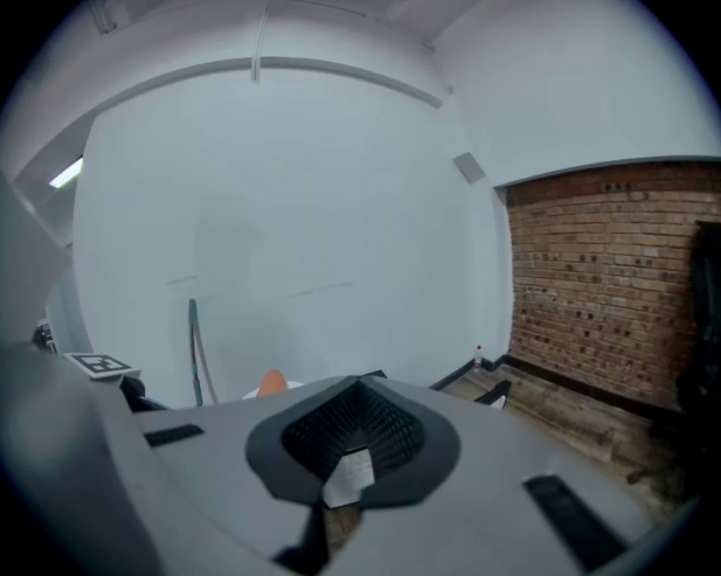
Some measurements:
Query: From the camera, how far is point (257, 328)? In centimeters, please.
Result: The depth is 64.6 cm.
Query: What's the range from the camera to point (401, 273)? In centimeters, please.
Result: It's about 87.9 cm away.
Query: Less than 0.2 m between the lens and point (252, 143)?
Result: no
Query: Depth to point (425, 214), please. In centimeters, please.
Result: Somewhere near 90.7 cm.
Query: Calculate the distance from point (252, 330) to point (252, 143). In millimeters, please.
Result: Looks like 781 mm.
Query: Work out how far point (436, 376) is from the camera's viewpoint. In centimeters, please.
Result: It's roughly 108.7 cm from the lens.
